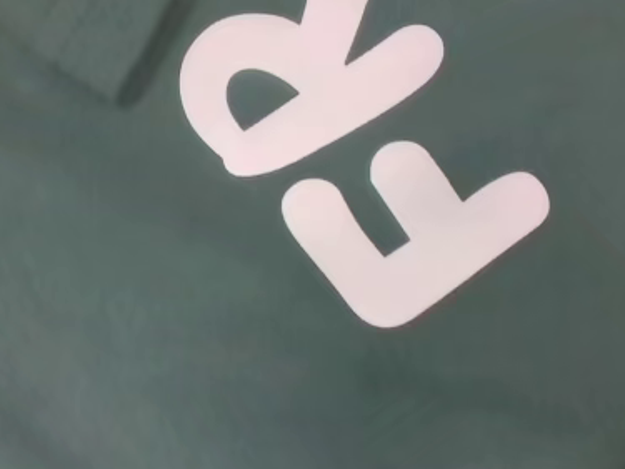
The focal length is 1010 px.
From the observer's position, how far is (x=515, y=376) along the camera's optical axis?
206 millimetres

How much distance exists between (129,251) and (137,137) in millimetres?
24

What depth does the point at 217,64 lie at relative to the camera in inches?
8.28

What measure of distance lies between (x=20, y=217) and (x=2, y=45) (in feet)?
0.117

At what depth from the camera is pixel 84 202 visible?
204mm

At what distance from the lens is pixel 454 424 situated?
0.669 feet

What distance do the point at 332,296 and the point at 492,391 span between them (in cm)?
3.7

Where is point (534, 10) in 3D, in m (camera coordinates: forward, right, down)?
(0.216, 0.046, -0.046)

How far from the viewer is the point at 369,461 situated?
0.663 ft

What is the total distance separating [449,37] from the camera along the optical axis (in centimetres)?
21.4

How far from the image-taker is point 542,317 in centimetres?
20.9

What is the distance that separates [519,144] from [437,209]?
0.86 inches

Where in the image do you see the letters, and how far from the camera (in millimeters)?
[410,191], 210 millimeters

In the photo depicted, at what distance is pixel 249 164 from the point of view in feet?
0.684

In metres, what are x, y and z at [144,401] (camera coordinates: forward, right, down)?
(0.201, -0.034, 0.034)
